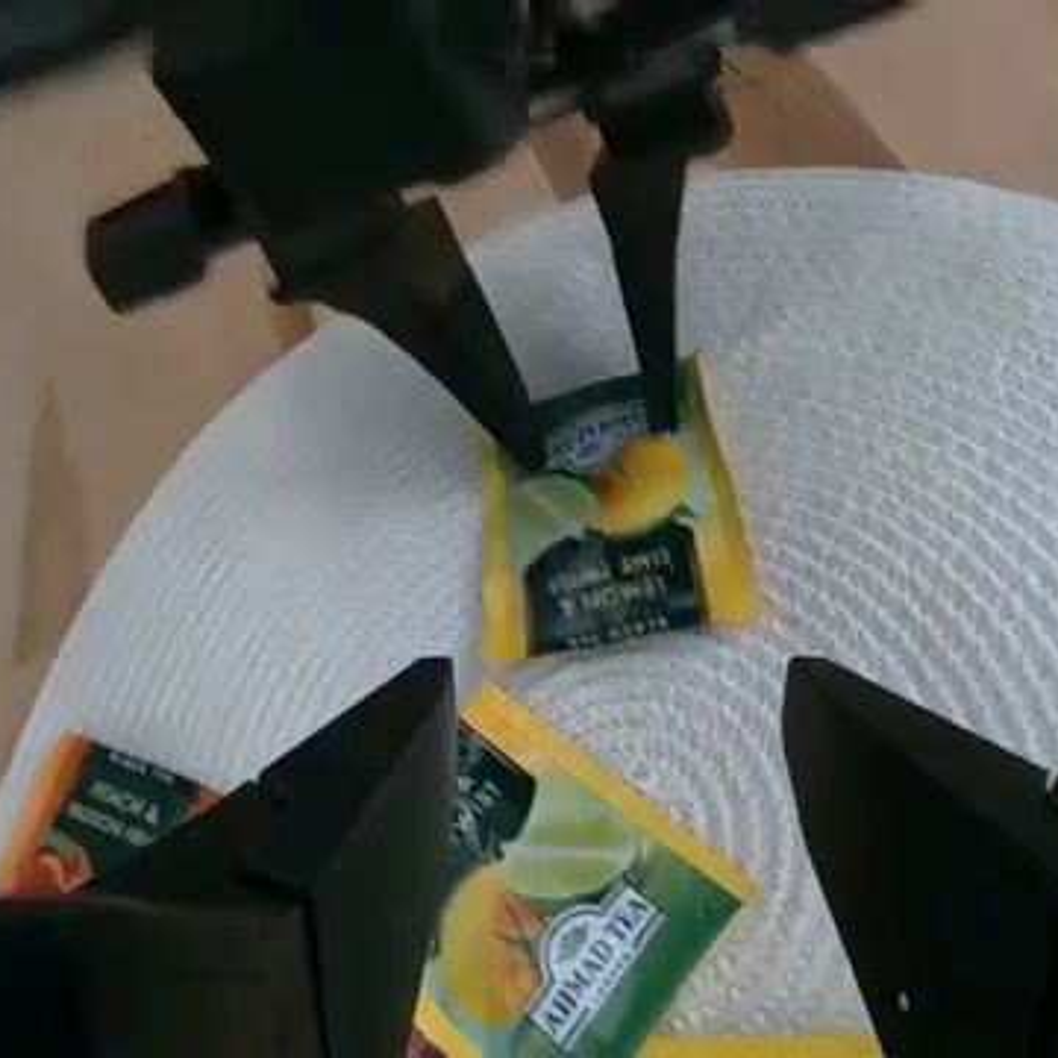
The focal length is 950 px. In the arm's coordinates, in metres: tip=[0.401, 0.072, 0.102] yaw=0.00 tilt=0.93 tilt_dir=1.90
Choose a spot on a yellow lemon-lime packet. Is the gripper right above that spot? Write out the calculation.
Yellow lemon-lime packet: at (618, 553)
Where the gripper would land: (800, 845)
Error right in the picture: about -0.033 m
Error up in the picture: about 0.069 m
Picture right, in the arm's axes = (cos(yaw), sin(yaw)) = (cos(0.00), sin(0.00)) = (1.000, 0.000)
Picture up, in the arm's axes = (-sin(yaw), cos(yaw)) = (0.000, 1.000)
Move = error right * picture right + error up * picture up = -0.033 * (1.000, 0.000) + 0.069 * (0.000, 1.000) = (-0.033, 0.069) m
New position = tip + move = (0.401, 0.072) + (-0.033, 0.069) = (0.368, 0.141) m
Distance to move = sqrt((-0.033)^2 + 0.069^2) = 0.076 m
Lined up (within 0.02 m)? 0.076 >= 0.02, so no
